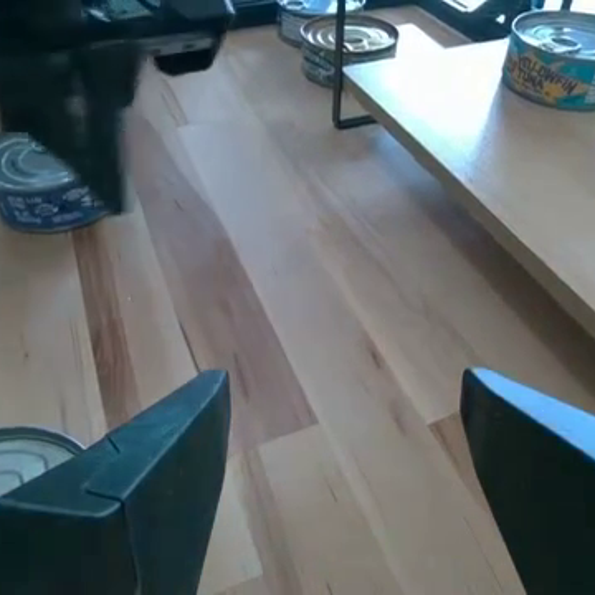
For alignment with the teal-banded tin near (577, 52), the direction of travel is right.
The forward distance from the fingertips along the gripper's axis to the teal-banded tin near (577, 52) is 27 cm.
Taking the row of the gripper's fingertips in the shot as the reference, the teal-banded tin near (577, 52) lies above it.
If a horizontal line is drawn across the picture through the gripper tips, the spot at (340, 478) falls below it.
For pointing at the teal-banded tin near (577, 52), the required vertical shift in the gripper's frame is up.
